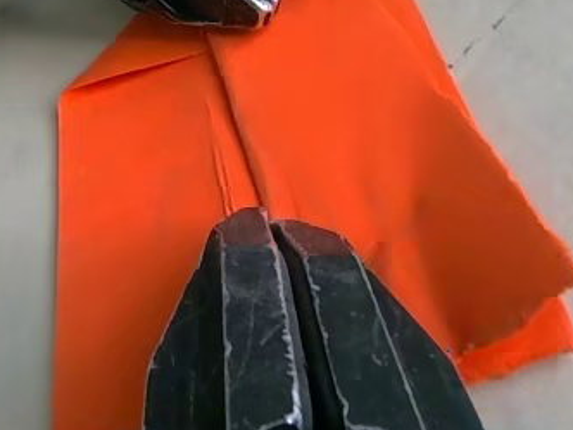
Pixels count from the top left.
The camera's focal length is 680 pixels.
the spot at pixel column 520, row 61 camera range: 12 centimetres
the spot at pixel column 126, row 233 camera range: 12 centimetres
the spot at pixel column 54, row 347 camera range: 12 centimetres
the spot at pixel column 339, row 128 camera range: 12 centimetres
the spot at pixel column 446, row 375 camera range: 7 centimetres
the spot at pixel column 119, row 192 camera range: 13 centimetres
